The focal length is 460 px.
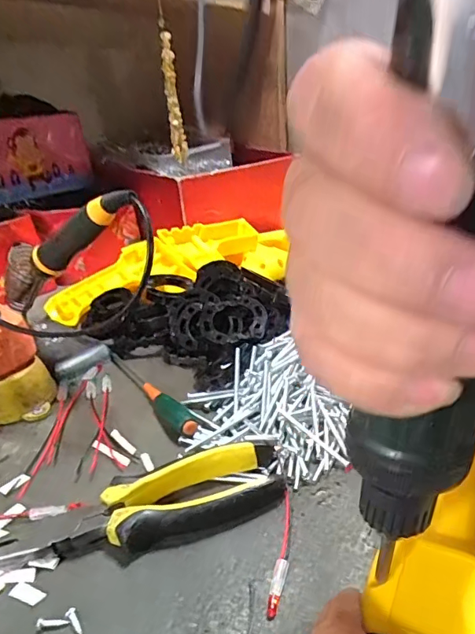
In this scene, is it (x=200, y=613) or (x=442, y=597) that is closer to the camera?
(x=442, y=597)

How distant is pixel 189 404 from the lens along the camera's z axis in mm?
371

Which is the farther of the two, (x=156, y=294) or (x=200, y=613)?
(x=156, y=294)

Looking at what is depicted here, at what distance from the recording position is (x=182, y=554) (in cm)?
24.9

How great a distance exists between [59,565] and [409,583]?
0.19m

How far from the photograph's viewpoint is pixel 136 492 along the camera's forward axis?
274 millimetres

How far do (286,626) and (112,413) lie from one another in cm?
22.0

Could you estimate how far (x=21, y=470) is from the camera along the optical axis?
328mm

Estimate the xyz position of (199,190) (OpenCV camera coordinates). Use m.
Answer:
(-0.037, -0.155, 0.670)

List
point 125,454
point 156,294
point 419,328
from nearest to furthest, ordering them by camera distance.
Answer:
point 419,328, point 125,454, point 156,294

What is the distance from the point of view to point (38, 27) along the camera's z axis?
0.78 m

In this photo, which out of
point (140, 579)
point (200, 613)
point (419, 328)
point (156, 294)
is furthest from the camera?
point (156, 294)

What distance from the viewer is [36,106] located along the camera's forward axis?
743mm

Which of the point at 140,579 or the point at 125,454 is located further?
the point at 125,454

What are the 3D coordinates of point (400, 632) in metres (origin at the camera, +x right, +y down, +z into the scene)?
(0.062, 0.122, 0.147)

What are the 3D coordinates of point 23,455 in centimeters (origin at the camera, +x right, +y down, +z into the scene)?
(-14.2, 10.3, 34.1)

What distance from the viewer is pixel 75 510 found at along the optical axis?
10.71 inches

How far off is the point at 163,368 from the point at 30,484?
15.1 centimetres

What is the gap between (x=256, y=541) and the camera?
0.25 m

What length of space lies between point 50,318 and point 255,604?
40.1 cm

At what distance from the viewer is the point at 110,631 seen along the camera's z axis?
0.21 m

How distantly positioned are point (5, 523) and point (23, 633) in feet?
0.26

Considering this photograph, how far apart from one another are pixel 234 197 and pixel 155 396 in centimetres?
39.2
